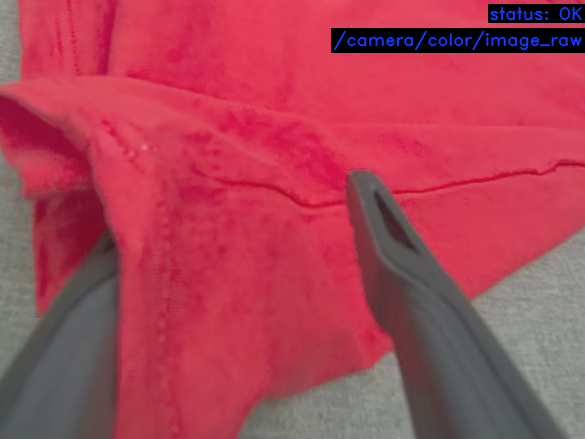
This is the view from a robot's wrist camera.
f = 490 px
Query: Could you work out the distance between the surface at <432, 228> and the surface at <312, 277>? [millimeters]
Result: 53 millimeters
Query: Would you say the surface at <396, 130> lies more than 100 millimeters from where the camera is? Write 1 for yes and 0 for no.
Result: 1
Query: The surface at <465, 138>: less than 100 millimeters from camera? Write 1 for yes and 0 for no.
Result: 0
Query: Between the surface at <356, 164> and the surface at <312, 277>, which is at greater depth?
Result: the surface at <356, 164>
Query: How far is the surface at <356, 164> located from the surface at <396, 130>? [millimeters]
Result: 27 millimeters
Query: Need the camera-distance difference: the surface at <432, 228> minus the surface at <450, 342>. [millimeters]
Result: 90 millimeters
